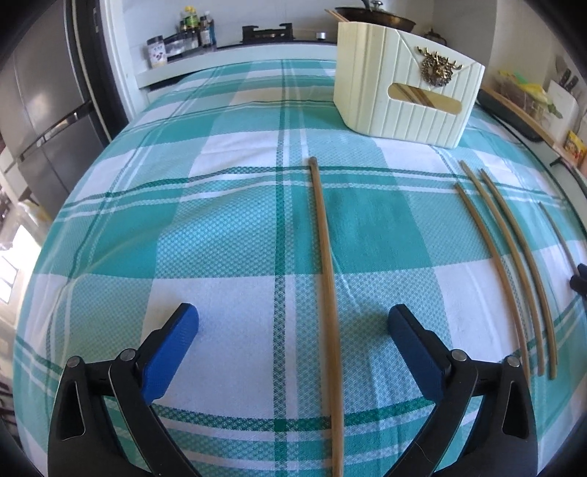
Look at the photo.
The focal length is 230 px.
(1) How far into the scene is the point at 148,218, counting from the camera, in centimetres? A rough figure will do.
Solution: 15 cm
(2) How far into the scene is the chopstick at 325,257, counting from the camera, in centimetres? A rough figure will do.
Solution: 13 cm
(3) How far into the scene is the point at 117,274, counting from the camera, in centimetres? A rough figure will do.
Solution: 12 cm
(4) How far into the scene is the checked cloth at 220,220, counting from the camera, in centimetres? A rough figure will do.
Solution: 14 cm
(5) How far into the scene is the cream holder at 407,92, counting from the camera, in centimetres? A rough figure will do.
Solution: 17 cm
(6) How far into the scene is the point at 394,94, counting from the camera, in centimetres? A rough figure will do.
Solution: 17 cm
